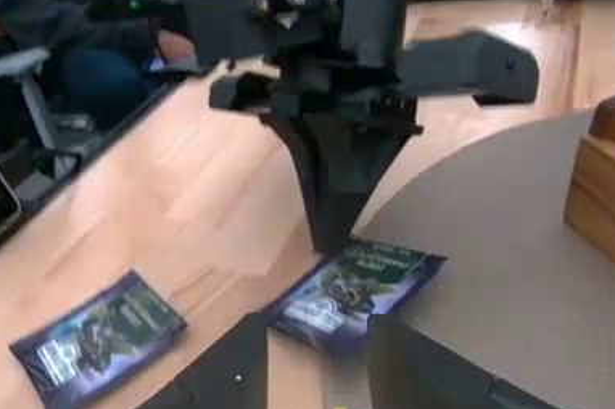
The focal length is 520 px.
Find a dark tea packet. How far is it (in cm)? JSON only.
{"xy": [118, 332], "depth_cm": 26.4}
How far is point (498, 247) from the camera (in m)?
0.260
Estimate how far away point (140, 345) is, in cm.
25.5
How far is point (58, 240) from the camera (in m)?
0.346
